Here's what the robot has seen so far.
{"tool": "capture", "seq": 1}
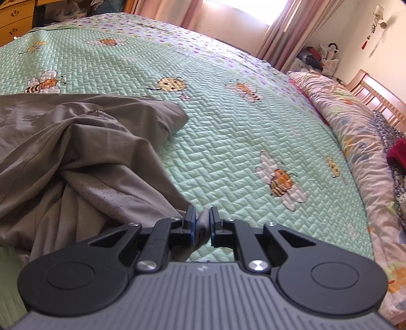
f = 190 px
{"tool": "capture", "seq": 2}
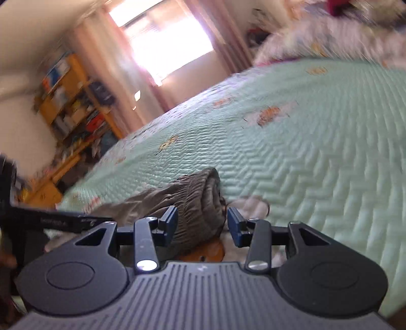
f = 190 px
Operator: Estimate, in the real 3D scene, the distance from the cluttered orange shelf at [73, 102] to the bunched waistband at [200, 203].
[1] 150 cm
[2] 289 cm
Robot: [2]
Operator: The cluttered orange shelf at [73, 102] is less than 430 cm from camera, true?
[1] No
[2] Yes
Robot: [2]
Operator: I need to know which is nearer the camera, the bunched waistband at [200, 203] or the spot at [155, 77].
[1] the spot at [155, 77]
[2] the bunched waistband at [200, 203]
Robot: [2]
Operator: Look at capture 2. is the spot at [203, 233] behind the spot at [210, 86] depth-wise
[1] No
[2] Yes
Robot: [1]
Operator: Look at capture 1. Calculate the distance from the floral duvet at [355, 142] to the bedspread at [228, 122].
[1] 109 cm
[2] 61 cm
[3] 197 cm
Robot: [2]
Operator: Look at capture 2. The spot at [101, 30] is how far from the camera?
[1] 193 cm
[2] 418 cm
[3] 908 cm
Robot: [1]
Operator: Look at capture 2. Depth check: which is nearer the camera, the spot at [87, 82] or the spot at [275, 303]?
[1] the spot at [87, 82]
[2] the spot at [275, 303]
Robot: [2]
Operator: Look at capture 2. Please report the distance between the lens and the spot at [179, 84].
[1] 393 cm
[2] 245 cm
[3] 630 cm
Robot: [2]
